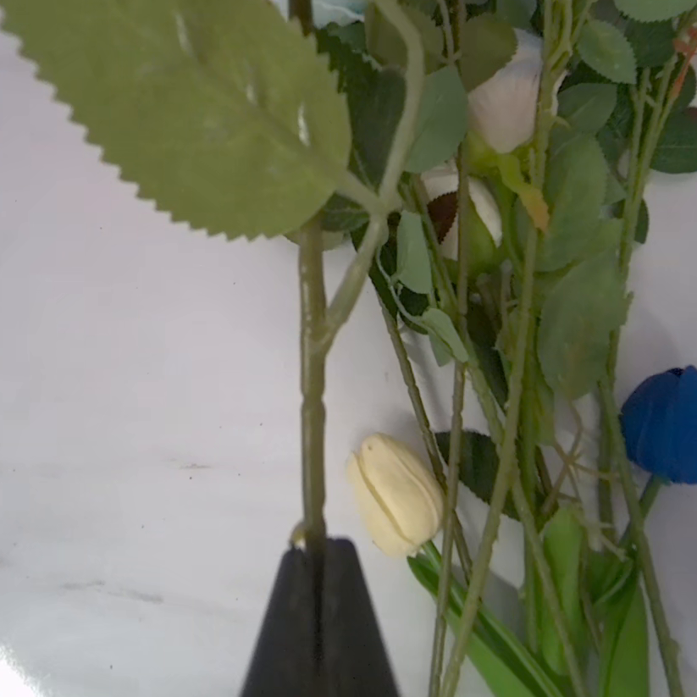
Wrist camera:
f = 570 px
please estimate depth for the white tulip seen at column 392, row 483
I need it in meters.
0.225 m.
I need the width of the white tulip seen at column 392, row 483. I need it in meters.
0.032 m.
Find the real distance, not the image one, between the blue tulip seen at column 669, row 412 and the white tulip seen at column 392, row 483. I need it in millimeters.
112 mm.
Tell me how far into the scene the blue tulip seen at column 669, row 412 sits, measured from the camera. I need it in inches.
8.8 in.
